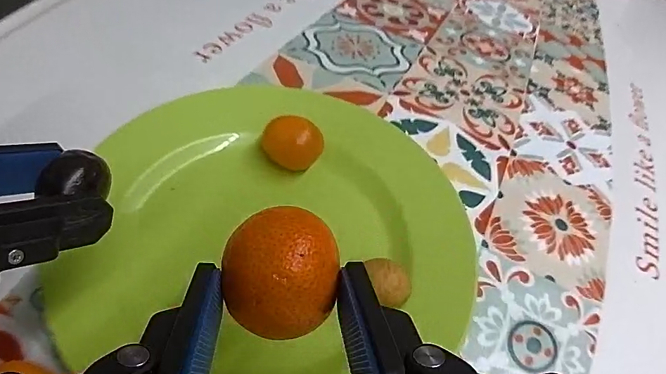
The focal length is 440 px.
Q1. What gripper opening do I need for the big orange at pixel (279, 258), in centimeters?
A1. 3.3 cm, roughly.

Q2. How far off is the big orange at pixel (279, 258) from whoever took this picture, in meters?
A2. About 0.115 m.

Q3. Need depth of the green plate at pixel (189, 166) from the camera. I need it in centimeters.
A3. It's roughly 25.4 cm from the lens.

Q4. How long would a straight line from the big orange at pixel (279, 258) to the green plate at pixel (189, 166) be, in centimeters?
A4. Close to 15.1 cm.

